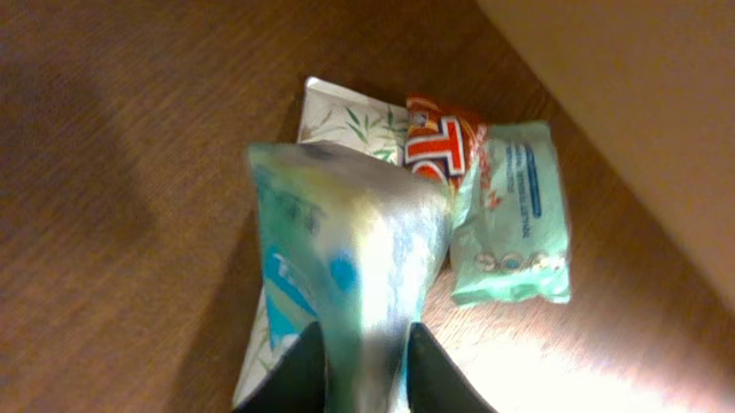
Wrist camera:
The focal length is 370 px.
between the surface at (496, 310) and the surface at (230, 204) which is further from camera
surface at (496, 310)

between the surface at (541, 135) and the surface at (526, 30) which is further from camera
surface at (526, 30)

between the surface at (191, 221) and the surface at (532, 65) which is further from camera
surface at (532, 65)

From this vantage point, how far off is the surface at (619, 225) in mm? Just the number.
317

